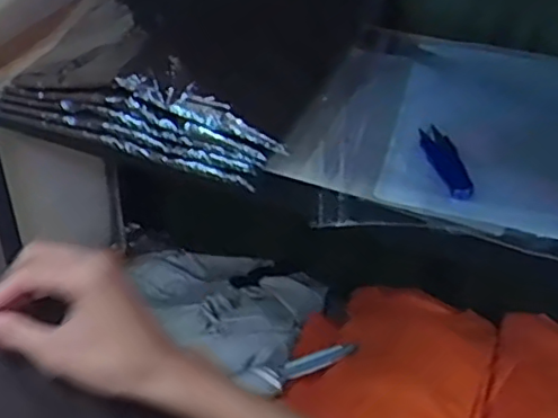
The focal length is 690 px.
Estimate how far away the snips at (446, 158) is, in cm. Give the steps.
Edges: (429, 126), (468, 199)
Physical size ≈ 6.9 cm
Apparent size = √((468 - 429)² + (199 - 126)²) = 83 px
Depth = focal length × physical size / apparent size = 690 × 6.9 / 83 = 57.4 cm
